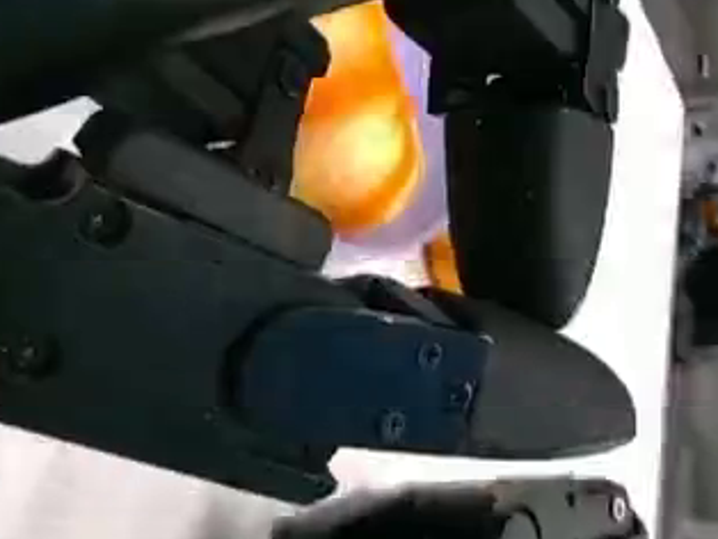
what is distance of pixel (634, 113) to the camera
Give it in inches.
28 in

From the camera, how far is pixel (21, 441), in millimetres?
249 mm

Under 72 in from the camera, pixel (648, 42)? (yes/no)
yes

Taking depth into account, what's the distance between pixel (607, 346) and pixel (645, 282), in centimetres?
11 cm

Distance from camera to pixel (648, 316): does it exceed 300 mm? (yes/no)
yes

